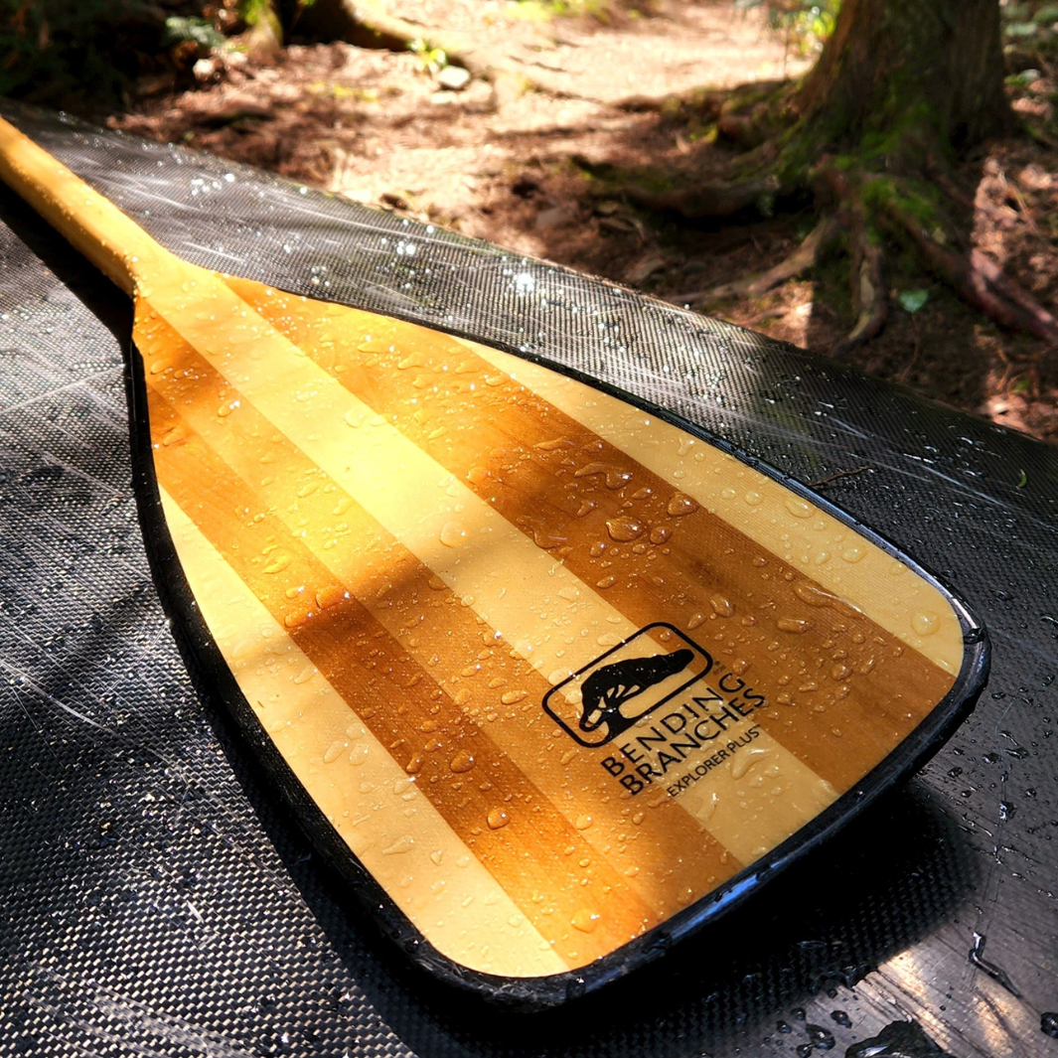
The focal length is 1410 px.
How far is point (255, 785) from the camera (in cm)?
49.4
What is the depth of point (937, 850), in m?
0.470
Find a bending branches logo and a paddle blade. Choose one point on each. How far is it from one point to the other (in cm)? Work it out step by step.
Bending branches logo: at (627, 683), depth ~ 49.2 cm
Paddle blade: at (523, 632), depth ~ 51.0 cm
Difference in the image plane ~ 4.0 cm
Depth difference = 51.0 - 49.2 = 1.8 cm
Distance = sqrt(difference in the image plane**2 + depth difference**2) = sqrt(4.0**2 + 1.8**2) = 4.4 cm
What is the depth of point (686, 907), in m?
0.450
